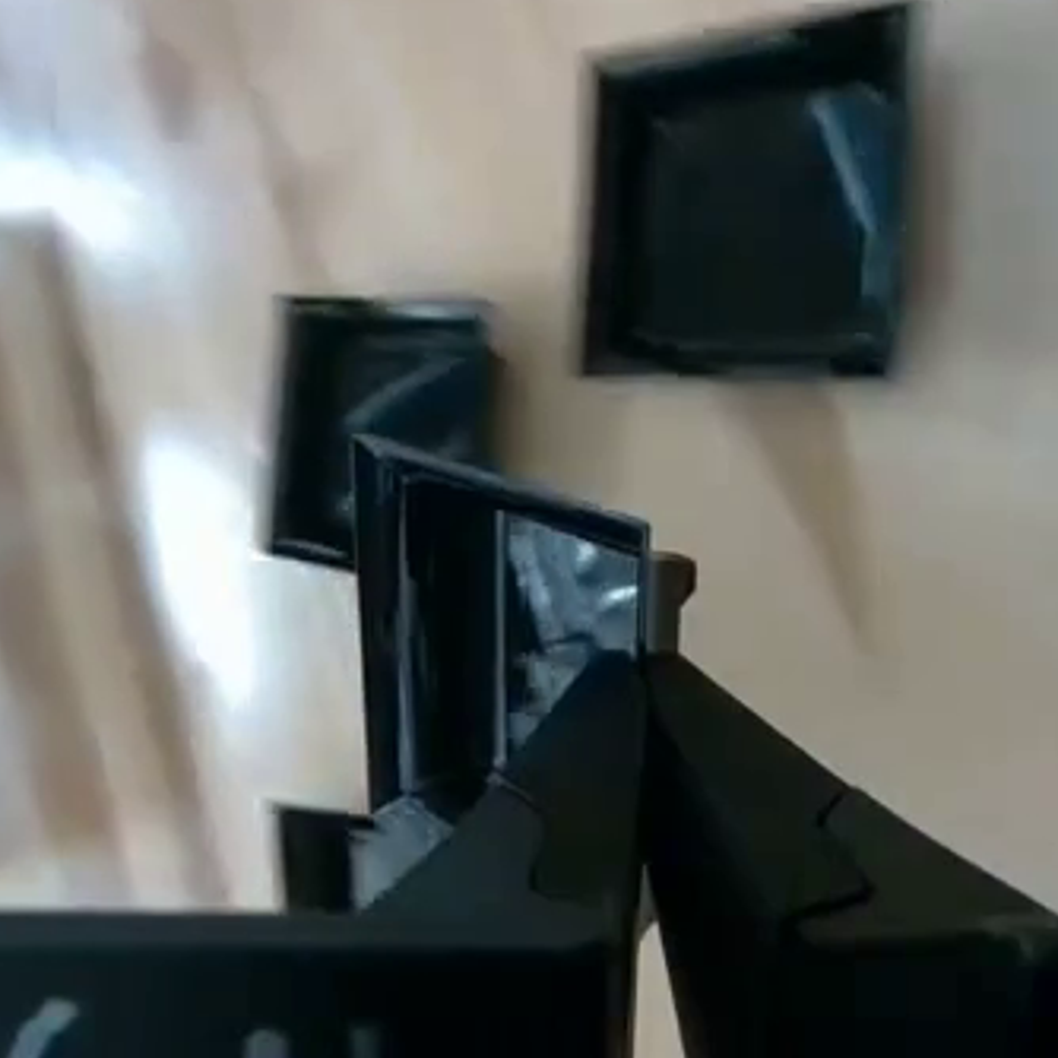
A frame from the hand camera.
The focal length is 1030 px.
Measure the width of the square black plate at pixel 752,121 from the image. No need to be exact.
Answer: Approximately 2 inches
How much distance separates the camera from the square black plate at pixel 752,121? No need to be exact.
Answer: Approximately 7 inches
